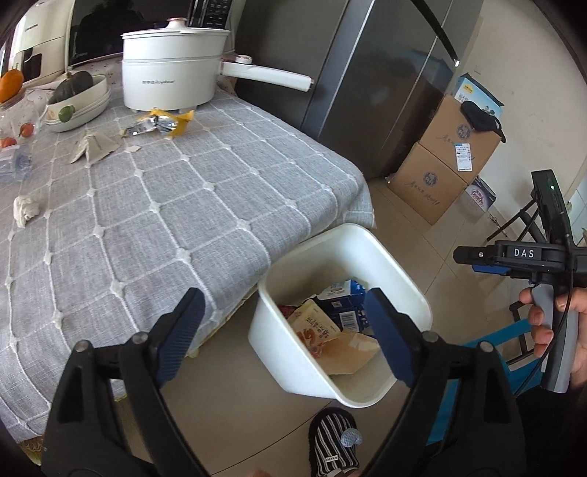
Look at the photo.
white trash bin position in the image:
(353,238)
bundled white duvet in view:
nope
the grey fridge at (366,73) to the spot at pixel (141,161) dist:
0.551 m
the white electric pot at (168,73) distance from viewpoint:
0.288 m
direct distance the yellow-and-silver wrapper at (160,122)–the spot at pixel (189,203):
0.169 m
